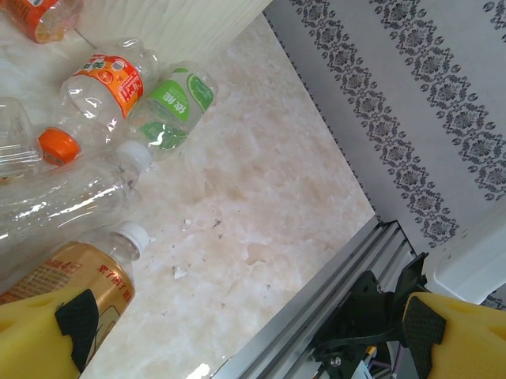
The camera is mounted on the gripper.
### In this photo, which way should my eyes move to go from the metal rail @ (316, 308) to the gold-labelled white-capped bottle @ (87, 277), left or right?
Left.

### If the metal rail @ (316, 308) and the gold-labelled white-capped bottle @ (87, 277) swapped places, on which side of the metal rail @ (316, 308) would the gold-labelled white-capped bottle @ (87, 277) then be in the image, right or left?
Right.

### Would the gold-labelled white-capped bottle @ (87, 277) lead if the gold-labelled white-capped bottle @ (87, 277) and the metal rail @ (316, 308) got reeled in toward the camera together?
Yes.

